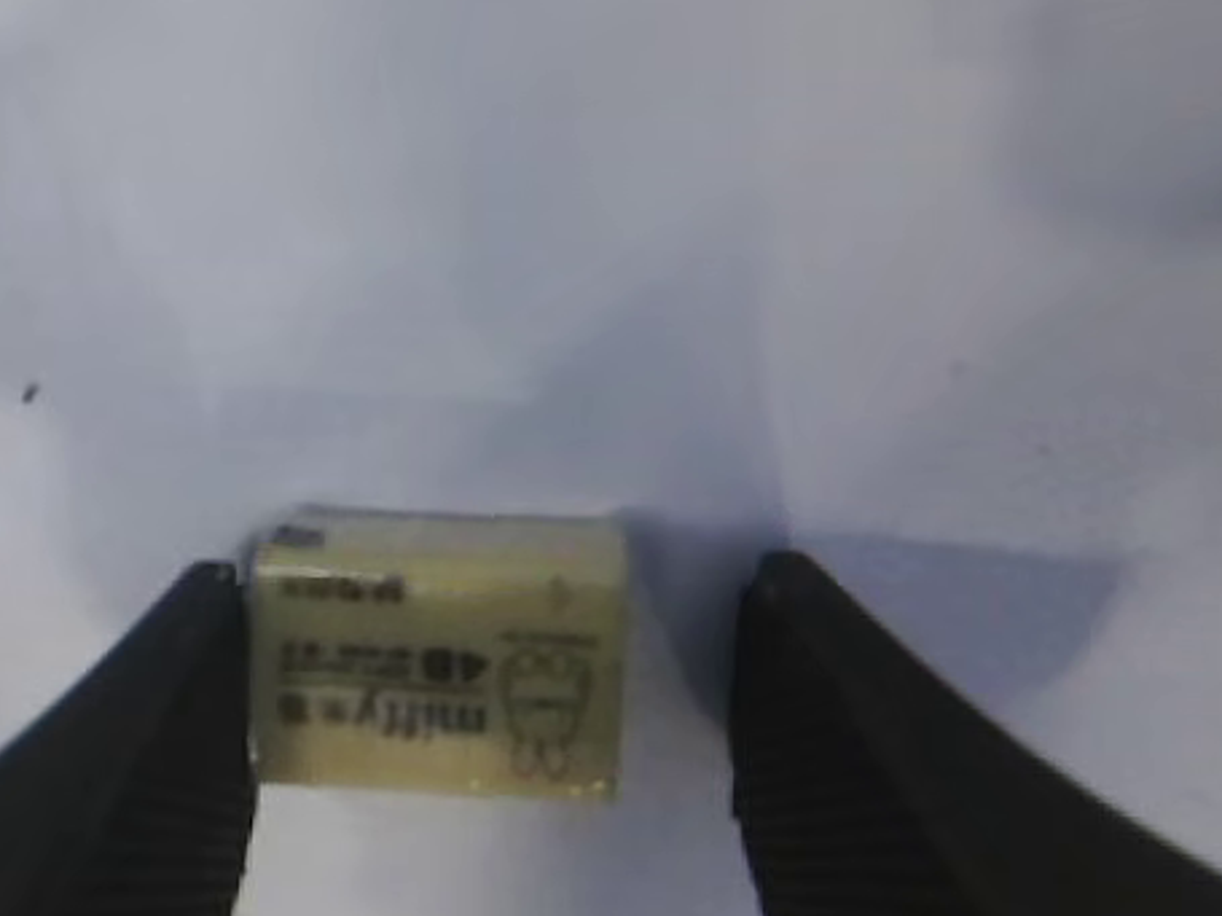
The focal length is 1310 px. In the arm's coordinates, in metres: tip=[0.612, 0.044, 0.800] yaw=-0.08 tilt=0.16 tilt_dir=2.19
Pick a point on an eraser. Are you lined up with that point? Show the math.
Eraser: at (433, 689)
Going straight down, the gripper lands at: (486, 596)
Gap right in the image ~ -0.004 m
Gap up in the image ~ -0.003 m
Image right, in the arm's axes = (cos(yaw), sin(yaw)) = (cos(-0.08), sin(-0.08)) = (0.997, -0.080)
Image up, in the arm's axes = (-sin(yaw), cos(yaw)) = (0.080, 0.997)
Move = gap right * image right + gap up * image up = -0.004 * (0.997, -0.080) + (-0.003) * (0.080, 0.997) = (-0.004, -0.003) m
New position = tip + move = (0.612, 0.044) + (-0.004, -0.003) = (0.608, 0.041) m
Length of the move = sqrt((-0.004)**2 + (-0.003)**2) = 0.005 m
Lined up (within 0.02 m)? 0.005 < 0.02, so yes
